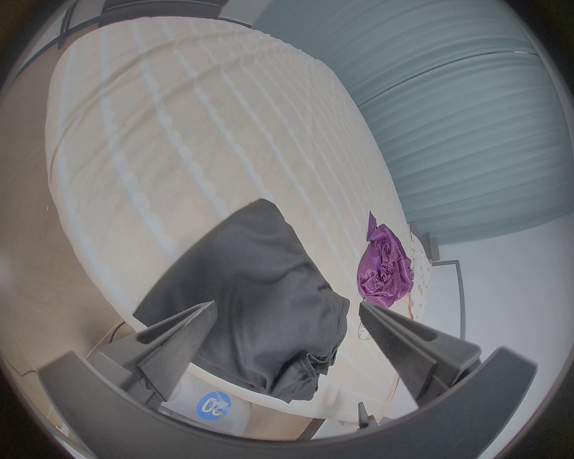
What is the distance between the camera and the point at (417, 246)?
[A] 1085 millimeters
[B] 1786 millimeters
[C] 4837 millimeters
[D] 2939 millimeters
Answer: A
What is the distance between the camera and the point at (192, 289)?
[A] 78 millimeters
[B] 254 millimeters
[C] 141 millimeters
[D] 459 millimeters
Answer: C
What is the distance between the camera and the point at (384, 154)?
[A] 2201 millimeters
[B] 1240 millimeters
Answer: B
